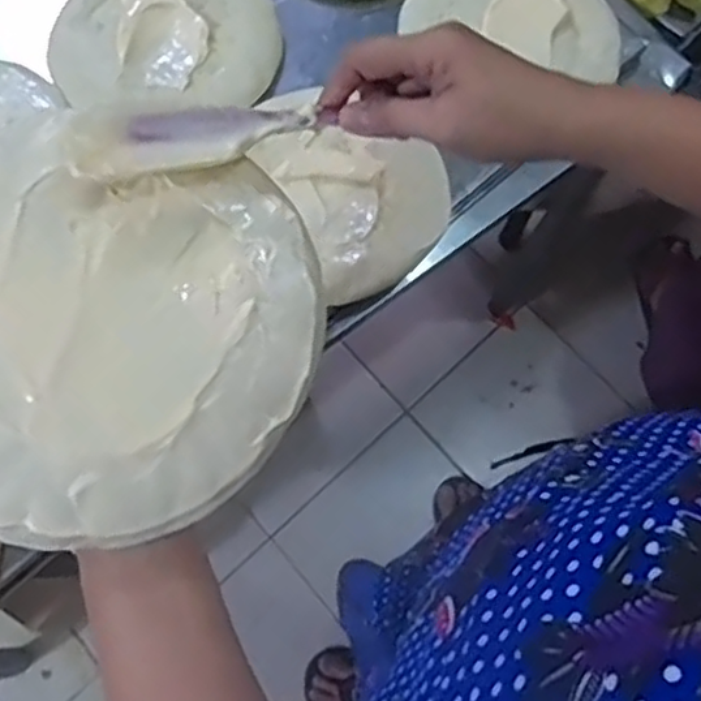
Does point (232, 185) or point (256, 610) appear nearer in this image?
point (232, 185)

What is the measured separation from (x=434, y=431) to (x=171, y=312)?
112.1cm

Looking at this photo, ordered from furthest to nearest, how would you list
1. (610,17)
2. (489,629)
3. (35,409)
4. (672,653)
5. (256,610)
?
1. (256,610)
2. (610,17)
3. (35,409)
4. (489,629)
5. (672,653)

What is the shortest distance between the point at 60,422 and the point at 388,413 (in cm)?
111.5

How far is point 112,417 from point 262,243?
10.6 centimetres

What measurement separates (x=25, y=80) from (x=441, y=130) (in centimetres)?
47.6

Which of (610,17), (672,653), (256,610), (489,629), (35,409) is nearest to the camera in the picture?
(672,653)

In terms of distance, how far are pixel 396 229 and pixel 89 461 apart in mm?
361

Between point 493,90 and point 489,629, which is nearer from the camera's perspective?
point 489,629

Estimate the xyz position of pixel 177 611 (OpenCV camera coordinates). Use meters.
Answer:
(-0.079, 0.118, 0.407)

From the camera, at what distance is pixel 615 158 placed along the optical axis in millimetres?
397

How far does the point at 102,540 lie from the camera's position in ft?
1.289

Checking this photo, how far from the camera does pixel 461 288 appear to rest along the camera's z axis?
1.546m

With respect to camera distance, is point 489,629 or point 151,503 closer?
point 489,629

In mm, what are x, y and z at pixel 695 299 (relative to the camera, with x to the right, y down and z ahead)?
(478, -73, 1147)

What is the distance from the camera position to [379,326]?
4.960ft

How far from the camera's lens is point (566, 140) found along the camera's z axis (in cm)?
39.1

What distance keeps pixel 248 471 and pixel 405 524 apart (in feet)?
3.489

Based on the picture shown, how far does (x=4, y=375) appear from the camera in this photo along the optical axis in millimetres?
382

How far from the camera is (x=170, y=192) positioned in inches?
15.63

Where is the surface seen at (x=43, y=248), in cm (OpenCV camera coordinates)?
(-14.3, -4.8, 38.7)

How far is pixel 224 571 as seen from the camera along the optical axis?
1.384 meters

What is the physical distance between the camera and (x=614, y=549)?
262 millimetres
